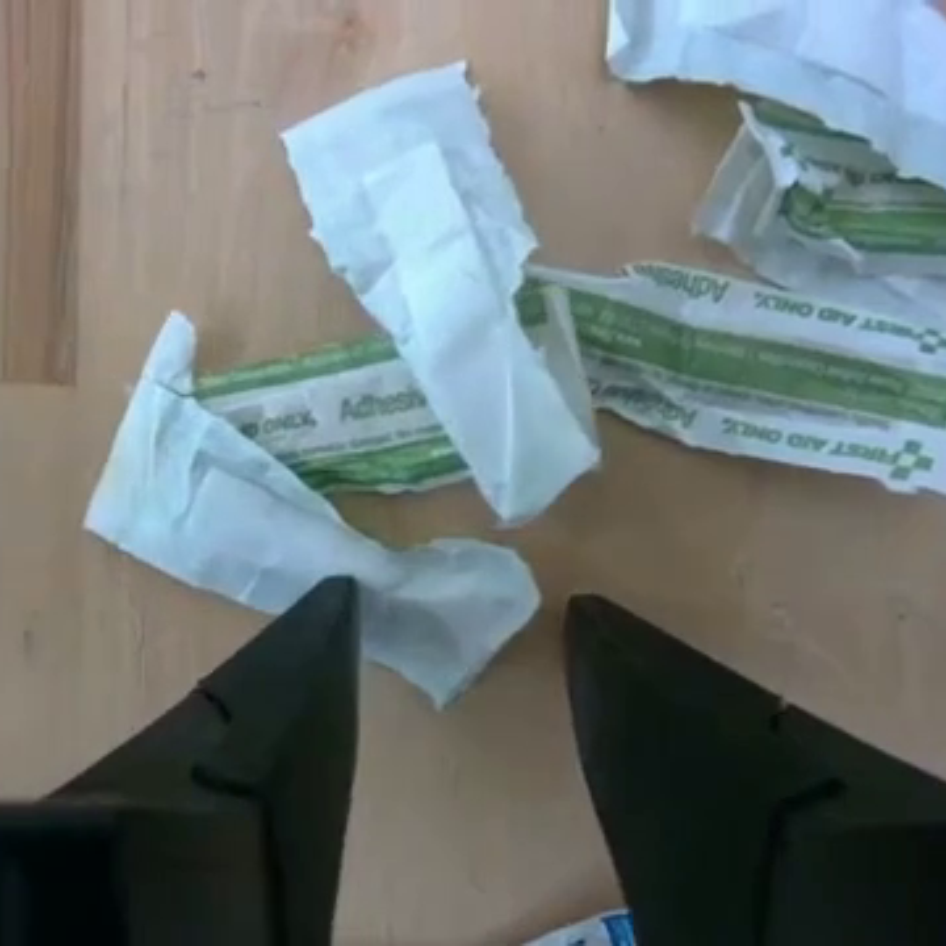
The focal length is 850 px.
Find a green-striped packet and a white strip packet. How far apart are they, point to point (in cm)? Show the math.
Green-striped packet: pixel (768, 377), depth ≈ 10.1 cm
White strip packet: pixel (863, 61), depth ≈ 9.4 cm
Offset across the image ≈ 3.5 cm
Depth offset = 10.1 - 9.4 = 0.7 cm
Straight-line distance = sqrt(offset across the image^2 + depth offset^2) = sqrt(3.5^2 + 0.7^2) = 3.6 cm
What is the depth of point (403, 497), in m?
0.109
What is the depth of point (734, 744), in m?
0.067
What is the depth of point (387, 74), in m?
0.106
